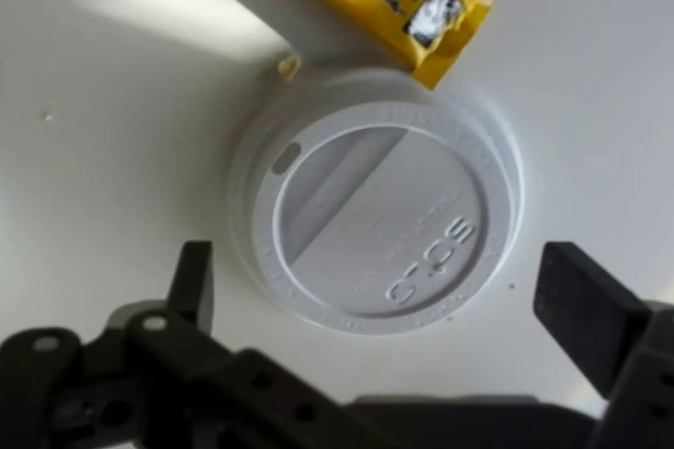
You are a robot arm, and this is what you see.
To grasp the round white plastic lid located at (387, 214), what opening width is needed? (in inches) 3.6 in
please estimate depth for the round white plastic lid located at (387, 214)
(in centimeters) 19.2 cm
